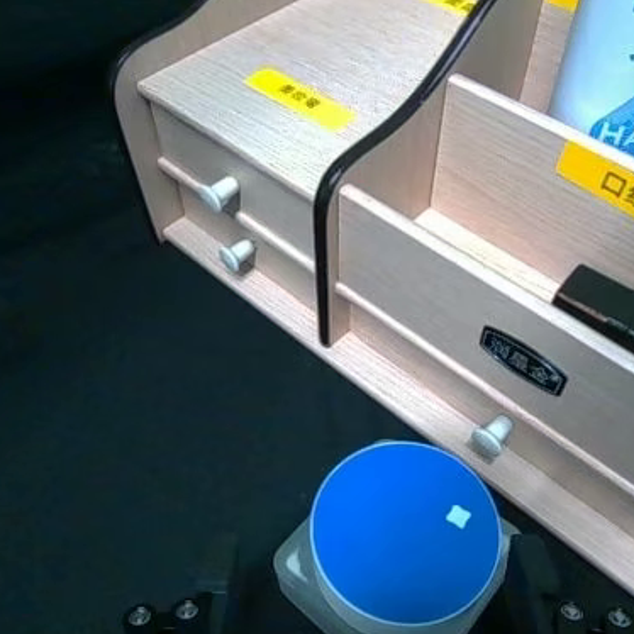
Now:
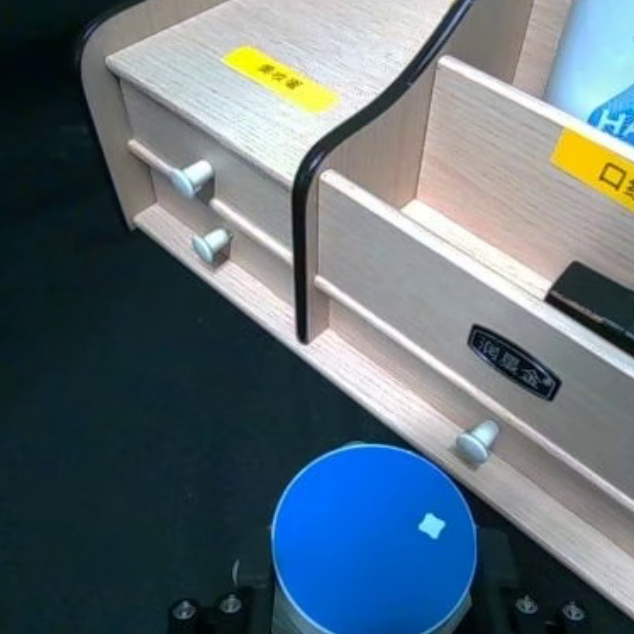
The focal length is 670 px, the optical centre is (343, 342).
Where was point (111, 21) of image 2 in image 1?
[141, 49]
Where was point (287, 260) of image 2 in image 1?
[309, 268]
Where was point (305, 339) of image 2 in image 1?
[328, 343]
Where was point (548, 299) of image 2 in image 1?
[555, 301]
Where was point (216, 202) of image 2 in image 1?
[241, 215]
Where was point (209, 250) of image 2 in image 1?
[235, 259]
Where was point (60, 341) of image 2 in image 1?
[97, 348]
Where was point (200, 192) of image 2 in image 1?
[227, 206]
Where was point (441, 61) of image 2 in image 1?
[451, 80]
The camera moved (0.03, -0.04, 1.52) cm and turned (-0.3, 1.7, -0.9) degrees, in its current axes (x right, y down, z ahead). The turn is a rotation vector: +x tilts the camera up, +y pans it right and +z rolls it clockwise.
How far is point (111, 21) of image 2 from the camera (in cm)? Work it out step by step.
Match in image 1: (141, 49)
Lens distortion: small
Corrected for the turn = (141, 49) rotated by (0.3, -1.7, 0.9) degrees = (123, 39)
Parallax in y = 39 - 21 = 18 px
Pixels from centre = 39 - 342 = -303 px
Depth = (focal length × move down - pixels from centre × move ahead) / parallax = (670 × (-0.04) - (-303) × 1.52) / 18 = (-26.8 - (-460.56)) / 18 = 433.76 / 18 = 24.1 cm
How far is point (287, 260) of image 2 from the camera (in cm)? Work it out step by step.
Match in image 1: (309, 268)
Lens distortion: small
Corrected for the turn = (309, 268) rotated by (0.3, -1.7, 0.9) degrees = (290, 264)
Parallax in y = 264 - 260 = 4 px, too small to triangulate
Depth ≈ 24.6 cm
